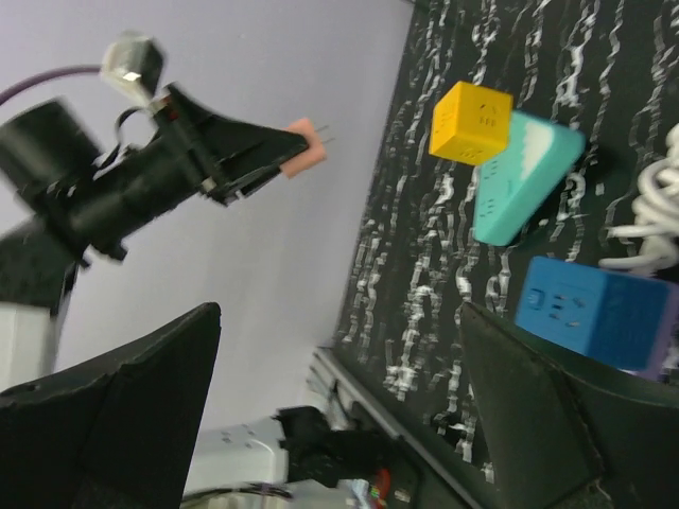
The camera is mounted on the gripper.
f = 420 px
Q: From where this photo was taken, how far away is pixel (73, 244)? Spell it out.
A: Thirty-four centimetres
Q: Camera distance of pixel (25, 251)? Spell it out.
A: Thirty-two centimetres
Q: Let me know the depth of pixel (434, 244). Spell it out.
A: Fifty-six centimetres
